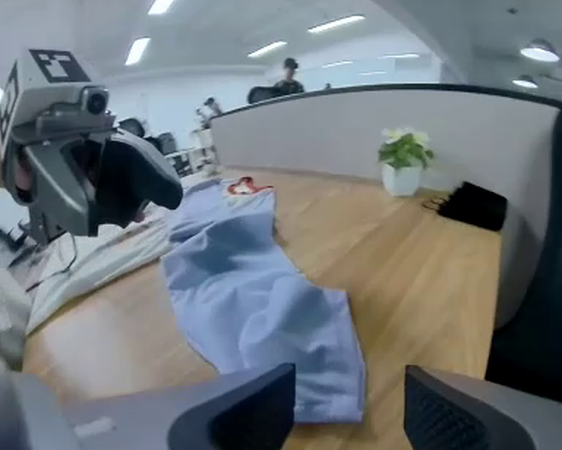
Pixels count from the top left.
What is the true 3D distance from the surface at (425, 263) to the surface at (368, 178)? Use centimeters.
42.1 centimeters.
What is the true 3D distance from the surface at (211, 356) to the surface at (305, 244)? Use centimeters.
19.7 centimeters.
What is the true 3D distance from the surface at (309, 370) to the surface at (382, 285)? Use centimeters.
12.3 centimeters.
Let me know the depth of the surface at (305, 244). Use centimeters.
32.5 centimeters.
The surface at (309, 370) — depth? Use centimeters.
14.2 centimeters.
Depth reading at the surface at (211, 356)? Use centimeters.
17.7 centimeters.
